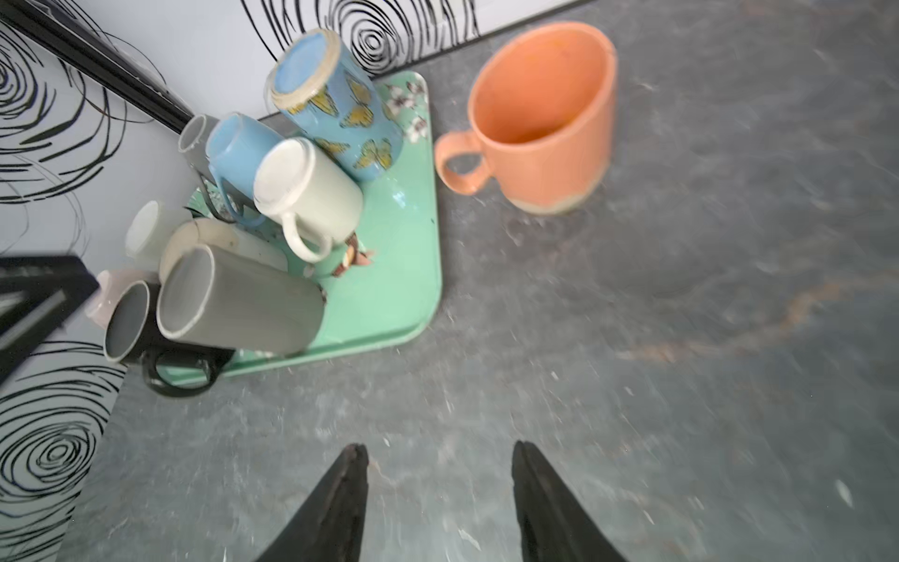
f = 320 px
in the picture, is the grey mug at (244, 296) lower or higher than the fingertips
The grey mug at (244, 296) is higher in the picture.
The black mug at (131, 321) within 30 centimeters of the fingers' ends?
No.
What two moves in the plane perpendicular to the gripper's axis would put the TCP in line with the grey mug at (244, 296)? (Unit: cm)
The in-plane displacement from the gripper axis to the grey mug at (244, 296) amounts to 16.1 centimeters to the left and 4.4 centimeters down.
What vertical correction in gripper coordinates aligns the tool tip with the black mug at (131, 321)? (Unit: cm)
For the arm to point straight at the black mug at (131, 321), its up/down shift in the end effector's frame is 9.1 centimeters down.
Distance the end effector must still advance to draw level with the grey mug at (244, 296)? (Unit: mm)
Something like 171 millimeters.
